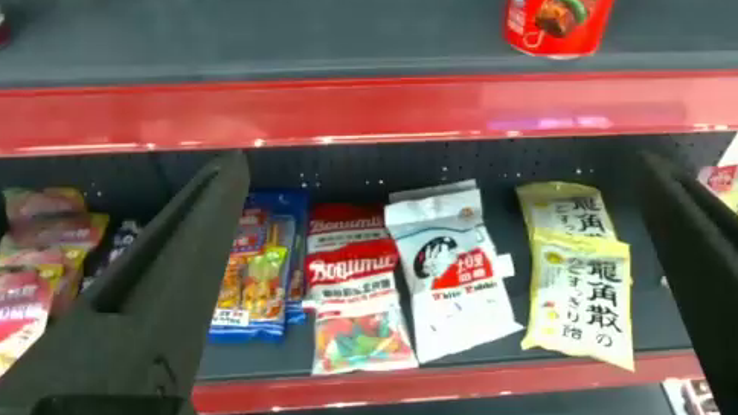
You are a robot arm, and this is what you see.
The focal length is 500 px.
what depth is the point at 561,374 at
(Unit: mm) Tell me briefly.
=> The depth at the point at 561,374 is 607 mm.
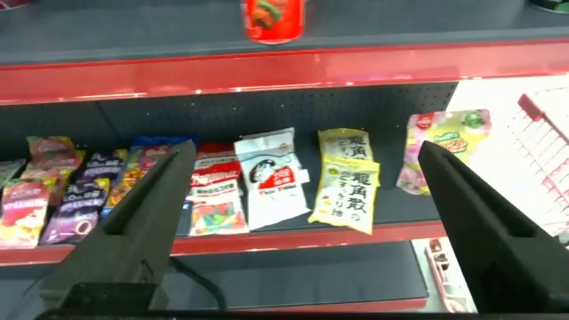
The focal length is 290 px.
what depth is the point at 419,67 at
(Unit: mm) Tell me briefly.
=> The depth at the point at 419,67 is 322 mm.
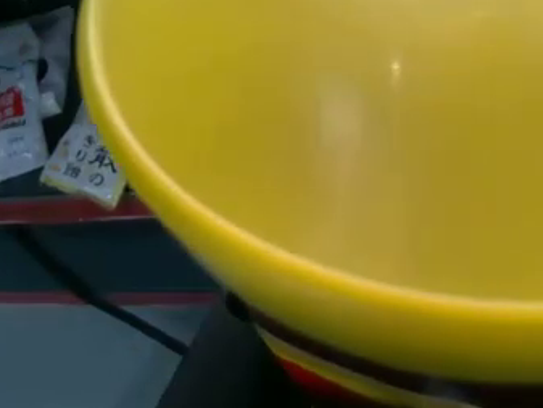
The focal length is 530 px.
what depth is the point at 102,195 at
(Unit: mm) Tell me briefly.
=> The depth at the point at 102,195 is 703 mm.
